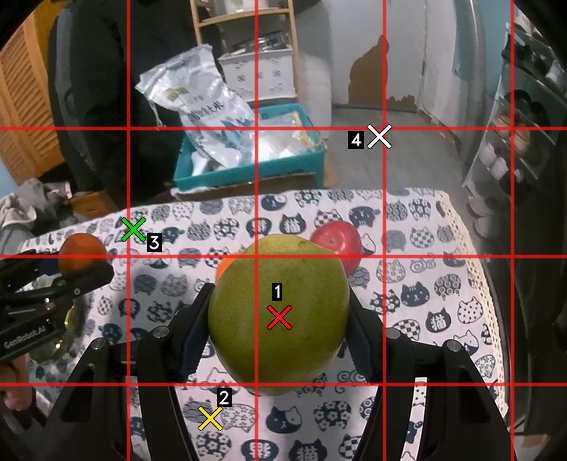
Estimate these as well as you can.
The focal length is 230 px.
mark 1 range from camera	8 centimetres
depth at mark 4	115 centimetres
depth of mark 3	35 centimetres
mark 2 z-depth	18 centimetres
